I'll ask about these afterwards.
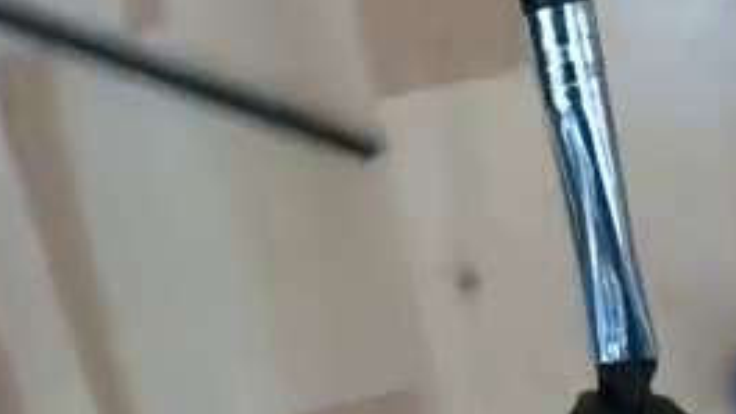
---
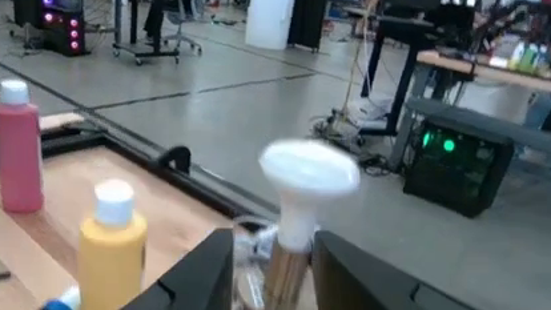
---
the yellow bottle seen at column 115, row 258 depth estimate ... 296 mm
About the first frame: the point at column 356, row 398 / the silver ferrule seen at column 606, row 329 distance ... 145 mm
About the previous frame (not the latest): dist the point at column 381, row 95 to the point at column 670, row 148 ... 73 mm
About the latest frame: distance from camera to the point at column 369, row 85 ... 3741 mm
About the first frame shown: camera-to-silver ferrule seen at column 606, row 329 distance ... 98 mm
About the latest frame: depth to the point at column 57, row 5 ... 4569 mm
